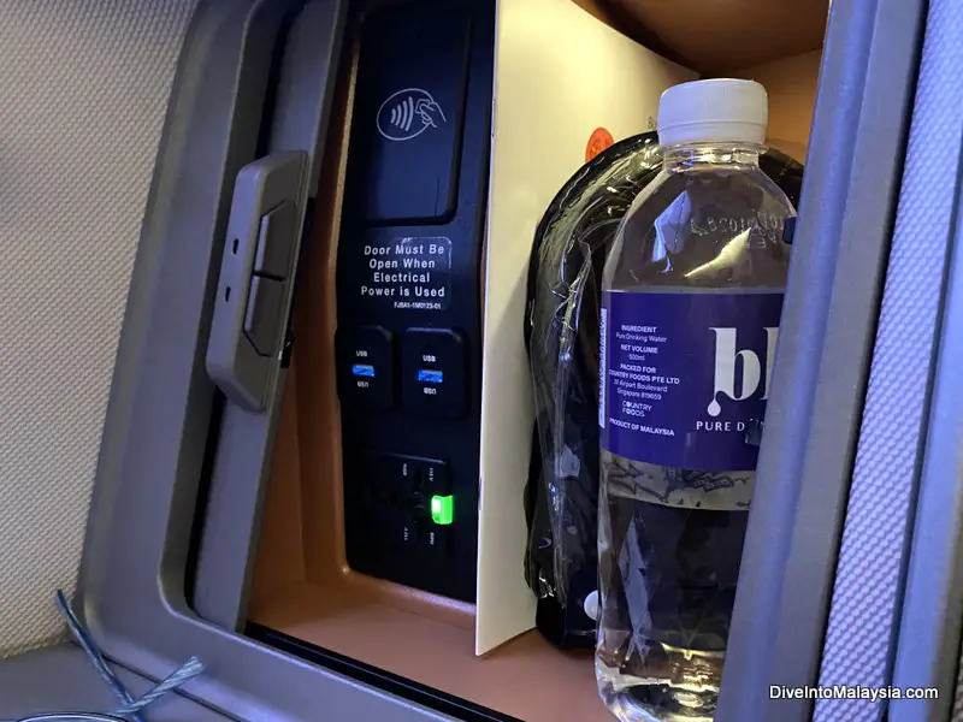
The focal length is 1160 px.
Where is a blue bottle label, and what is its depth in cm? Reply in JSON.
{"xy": [687, 376], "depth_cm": 30.3}
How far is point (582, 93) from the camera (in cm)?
39.6
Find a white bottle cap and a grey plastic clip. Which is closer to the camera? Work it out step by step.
White bottle cap: pixel (713, 112), depth ≈ 31.1 cm
Grey plastic clip: pixel (255, 277), depth ≈ 39.5 cm
Depths: 31.1 < 39.5
Closer: white bottle cap
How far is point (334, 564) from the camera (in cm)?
44.0
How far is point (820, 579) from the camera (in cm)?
25.3
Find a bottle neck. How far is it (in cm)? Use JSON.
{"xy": [712, 155], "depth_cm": 34.5}
